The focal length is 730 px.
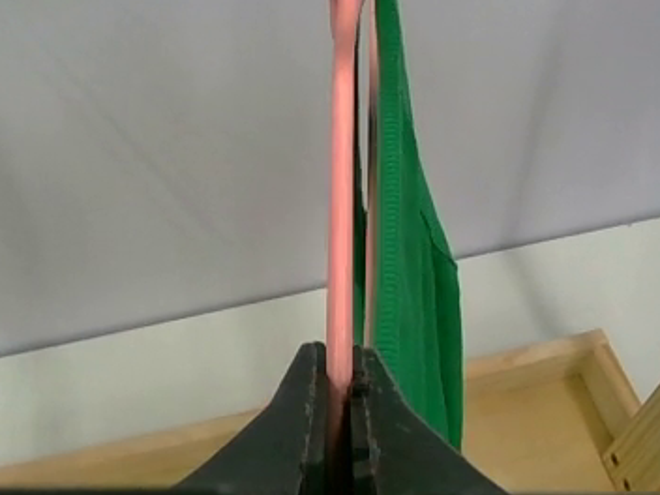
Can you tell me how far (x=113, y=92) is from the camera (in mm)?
501

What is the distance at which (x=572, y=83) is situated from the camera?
599 mm

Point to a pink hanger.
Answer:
[342, 98]

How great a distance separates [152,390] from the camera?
0.662 meters

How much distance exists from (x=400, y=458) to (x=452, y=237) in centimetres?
64.4

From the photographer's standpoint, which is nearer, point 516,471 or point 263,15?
point 263,15

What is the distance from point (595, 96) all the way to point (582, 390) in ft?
0.842

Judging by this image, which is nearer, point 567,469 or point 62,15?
point 62,15

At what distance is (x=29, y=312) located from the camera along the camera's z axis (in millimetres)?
655

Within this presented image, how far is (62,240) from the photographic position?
1.960 feet

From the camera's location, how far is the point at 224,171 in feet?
1.906

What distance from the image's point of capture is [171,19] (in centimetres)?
47.0

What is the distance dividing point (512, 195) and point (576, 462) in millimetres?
250

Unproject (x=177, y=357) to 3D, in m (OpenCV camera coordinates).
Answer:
(-0.142, 0.103, 0.684)

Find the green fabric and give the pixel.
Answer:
(411, 250)

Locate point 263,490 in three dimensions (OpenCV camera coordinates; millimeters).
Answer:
(-7, 26, 77)

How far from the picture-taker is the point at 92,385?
669mm

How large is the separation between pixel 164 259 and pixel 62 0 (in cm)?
25.5

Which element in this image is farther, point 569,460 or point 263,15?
point 569,460
